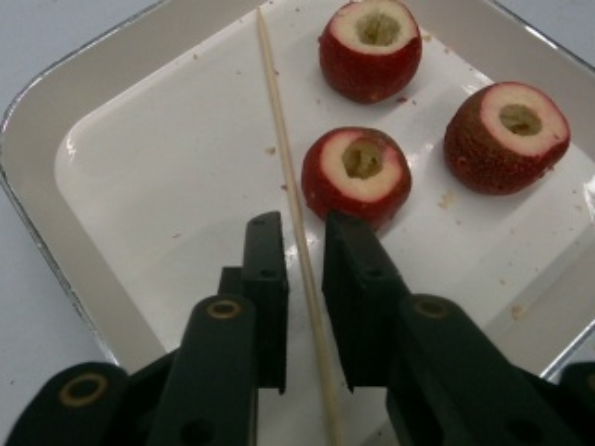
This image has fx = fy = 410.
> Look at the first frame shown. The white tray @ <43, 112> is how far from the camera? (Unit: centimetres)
12
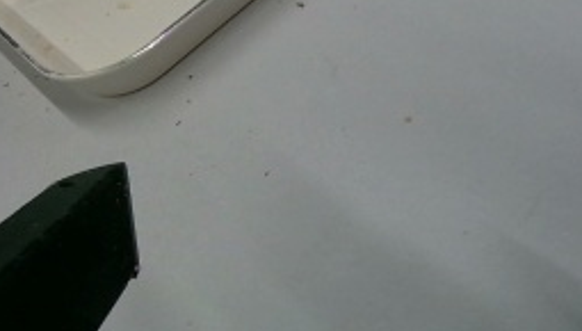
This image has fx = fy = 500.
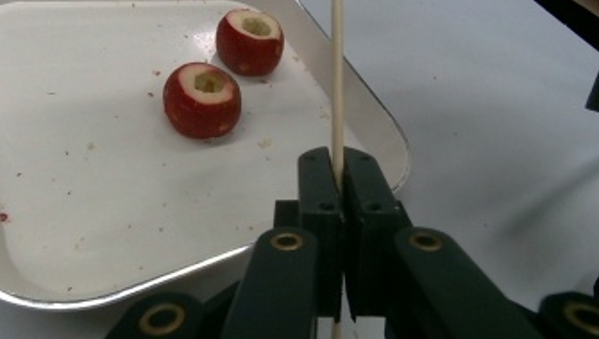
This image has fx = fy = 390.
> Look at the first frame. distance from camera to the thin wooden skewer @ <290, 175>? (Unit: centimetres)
12
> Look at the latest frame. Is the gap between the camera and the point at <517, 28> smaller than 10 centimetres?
no
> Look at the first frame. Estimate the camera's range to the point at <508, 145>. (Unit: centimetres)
11
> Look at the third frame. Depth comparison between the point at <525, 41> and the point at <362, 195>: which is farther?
point at <525, 41>
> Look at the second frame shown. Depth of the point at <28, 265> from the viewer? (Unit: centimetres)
7
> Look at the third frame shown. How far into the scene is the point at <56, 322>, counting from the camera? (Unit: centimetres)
10
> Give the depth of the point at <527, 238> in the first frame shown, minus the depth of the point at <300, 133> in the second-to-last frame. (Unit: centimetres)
-4
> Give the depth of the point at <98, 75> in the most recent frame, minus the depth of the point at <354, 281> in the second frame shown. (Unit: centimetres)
2
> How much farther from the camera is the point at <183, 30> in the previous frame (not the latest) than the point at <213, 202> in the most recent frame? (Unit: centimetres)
4
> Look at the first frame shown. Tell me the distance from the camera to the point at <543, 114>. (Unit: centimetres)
11
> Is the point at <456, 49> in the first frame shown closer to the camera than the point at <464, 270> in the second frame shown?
no
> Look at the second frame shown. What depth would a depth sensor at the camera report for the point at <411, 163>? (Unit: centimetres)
14
